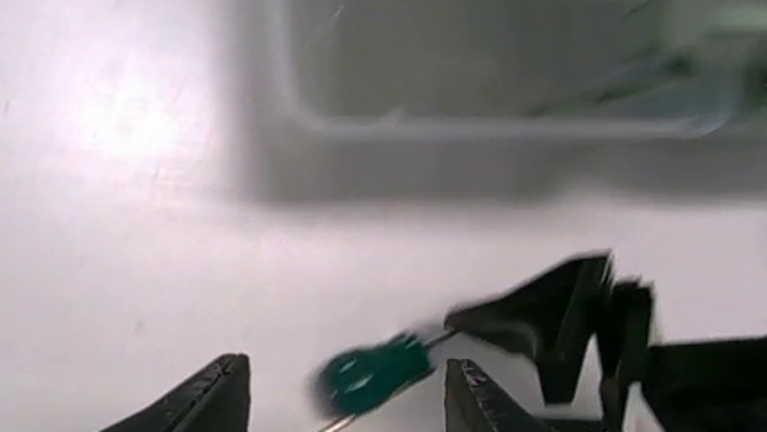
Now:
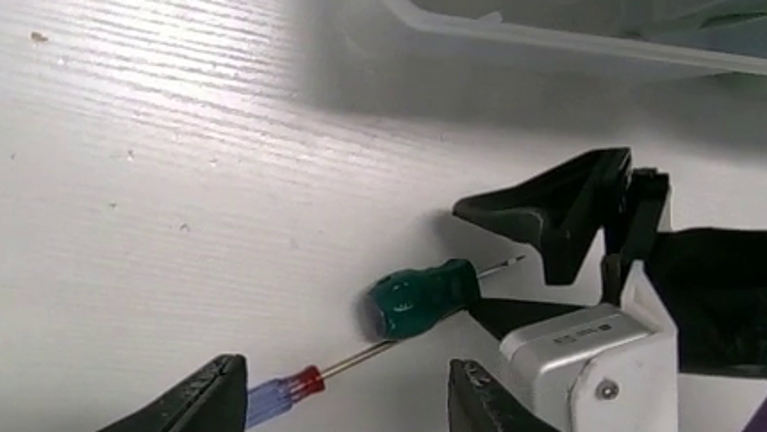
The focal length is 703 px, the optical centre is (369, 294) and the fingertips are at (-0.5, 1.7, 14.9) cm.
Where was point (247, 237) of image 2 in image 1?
[200, 331]
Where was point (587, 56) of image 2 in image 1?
[498, 137]
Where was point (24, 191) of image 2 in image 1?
out of view
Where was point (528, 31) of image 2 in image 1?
[436, 121]
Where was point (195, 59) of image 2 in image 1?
[138, 171]
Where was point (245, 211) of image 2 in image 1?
[196, 307]
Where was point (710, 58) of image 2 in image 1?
[617, 128]
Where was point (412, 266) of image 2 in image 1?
[361, 344]
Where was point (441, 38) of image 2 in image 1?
[353, 136]
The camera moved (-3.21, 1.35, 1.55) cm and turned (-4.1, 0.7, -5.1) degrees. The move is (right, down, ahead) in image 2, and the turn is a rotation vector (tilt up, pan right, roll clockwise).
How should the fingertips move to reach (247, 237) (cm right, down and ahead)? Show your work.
Same point in image 1: (200, 331)
Lens distortion: small
Without the rotation = (200, 331) rotated by (4.1, -0.7, 5.1) degrees = (191, 265)
Disparity in x = 191 - 247 = -56 px
Pixels from centre = 191 - 369 = -178 px
Depth = (focal length · move right - pixels from centre · move ahead) / disparity = (703 · (-3.21) - (-178) · 1.55) / (-56) = (-2256.63 - (-275.9)) / (-56) = -1980.73 / (-56) = 35.4 cm
Right of the camera = (x - centre x) · depth / focal length = (247 - 369) · 35.4 / 703 = -6.1 cm
Down from the camera = (y - centre y) · depth / focal length = (237 - 294) · 35.4 / 703 = -2.9 cm
Offset = (right, down, depth) - fingertips = (-6.1, -2.9, 35.4) - (-0.5, 1.7, 14.9) = (-5.6, -4.6, 20.5) cm
Would the fingertips close on that exact spot? no
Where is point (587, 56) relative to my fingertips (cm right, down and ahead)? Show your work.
Same point in image 1: (498, 137)
Lens distortion: small
Without the rotation = (498, 137) rotated by (4.1, -0.7, 5.1) degrees = (507, 96)
Disparity in x = 507 - 587 = -80 px
Pixels from centre = 507 - 369 = 138 px
Depth = (focal length · move right - pixels from centre · move ahead) / disparity = (703 · (-3.21) - 138 · 1.55) / (-80) = (-2256.63 - 213.9) / (-80) = -2470.53 / (-80) = 30.9 cm
Right of the camera = (x - centre x) · depth / focal length = (587 - 369) · 30.9 / 703 = 9.6 cm
Down from the camera = (y - centre y) · depth / focal length = (56 - 294) · 30.9 / 703 = -10.5 cm
Offset = (right, down, depth) - fingertips = (9.6, -10.5, 30.9) - (-0.5, 1.7, 14.9) = (10.1, -12.2, 16.0) cm
Would the fingertips close on that exact spot? no
